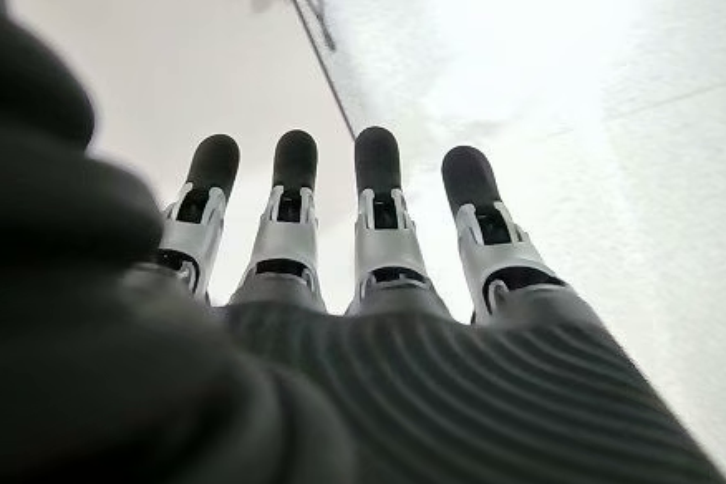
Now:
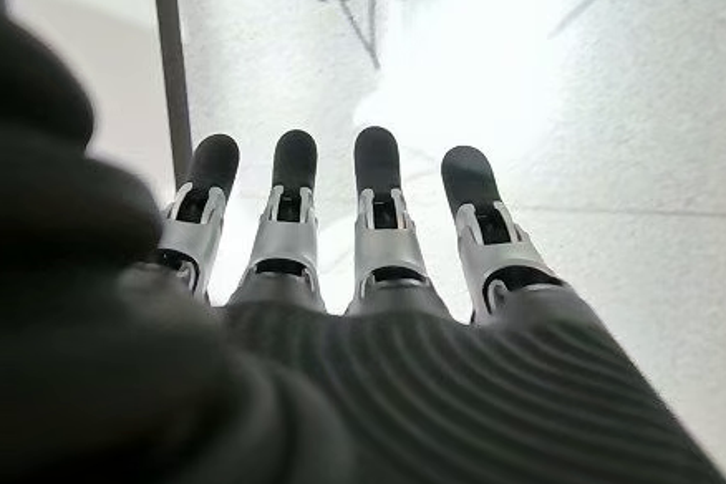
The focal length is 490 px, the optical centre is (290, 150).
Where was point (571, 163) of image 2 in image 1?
out of view
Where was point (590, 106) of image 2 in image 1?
out of view
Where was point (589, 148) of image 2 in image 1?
out of view
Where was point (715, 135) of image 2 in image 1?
out of view
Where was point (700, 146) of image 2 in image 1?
out of view
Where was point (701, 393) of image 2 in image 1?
out of view
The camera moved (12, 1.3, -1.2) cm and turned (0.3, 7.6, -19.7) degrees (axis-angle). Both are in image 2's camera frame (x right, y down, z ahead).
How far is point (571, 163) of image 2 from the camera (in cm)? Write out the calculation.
Match in image 1: out of view, so can't triangulate
Estimated depth ≈ 52.1 cm
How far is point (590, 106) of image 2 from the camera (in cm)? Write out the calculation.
Match in image 1: out of view, so can't triangulate
Estimated depth ≈ 50.3 cm
